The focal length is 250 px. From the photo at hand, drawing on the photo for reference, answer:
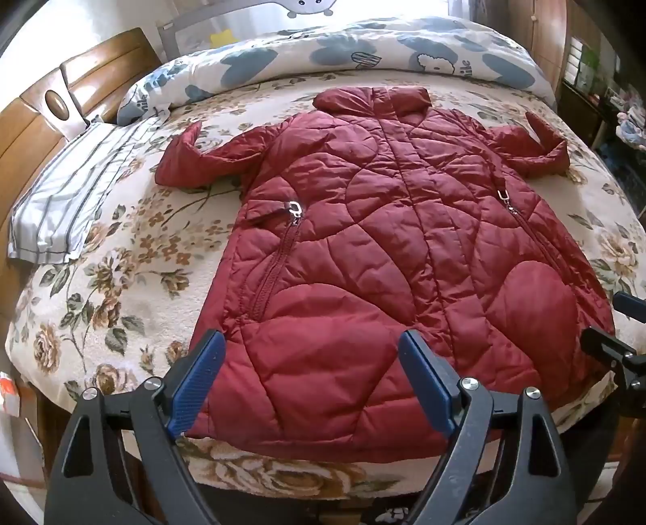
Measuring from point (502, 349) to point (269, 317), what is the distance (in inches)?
8.89

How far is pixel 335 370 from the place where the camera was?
0.18 metres

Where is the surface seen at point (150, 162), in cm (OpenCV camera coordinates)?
(-44.6, -28.3, 54.9)

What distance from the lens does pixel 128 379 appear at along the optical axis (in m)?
0.24

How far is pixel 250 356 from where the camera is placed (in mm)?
205

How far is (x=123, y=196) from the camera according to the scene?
49.4 cm

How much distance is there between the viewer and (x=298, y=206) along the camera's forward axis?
321mm

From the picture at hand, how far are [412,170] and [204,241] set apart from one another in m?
0.33

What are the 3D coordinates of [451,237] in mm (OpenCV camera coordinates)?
(159, -31, 250)

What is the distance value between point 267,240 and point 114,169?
687 mm

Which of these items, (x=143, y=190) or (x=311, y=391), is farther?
(x=143, y=190)

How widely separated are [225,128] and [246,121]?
2.32 inches

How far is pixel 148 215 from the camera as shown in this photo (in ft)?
1.39

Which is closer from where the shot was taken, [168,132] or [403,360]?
[403,360]

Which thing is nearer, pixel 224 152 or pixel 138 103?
pixel 224 152

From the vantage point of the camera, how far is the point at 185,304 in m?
0.30

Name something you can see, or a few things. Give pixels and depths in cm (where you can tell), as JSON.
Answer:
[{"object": "dark red quilted coat", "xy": [380, 226], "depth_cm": 27.1}, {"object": "blue-and-white duvet", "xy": [343, 53], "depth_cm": 60.8}, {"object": "floral blanket", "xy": [121, 283], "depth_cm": 34.0}, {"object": "striped folded cloth", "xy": [69, 202]}, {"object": "wooden headboard", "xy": [36, 133]}]

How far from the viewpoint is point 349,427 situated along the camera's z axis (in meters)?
0.16
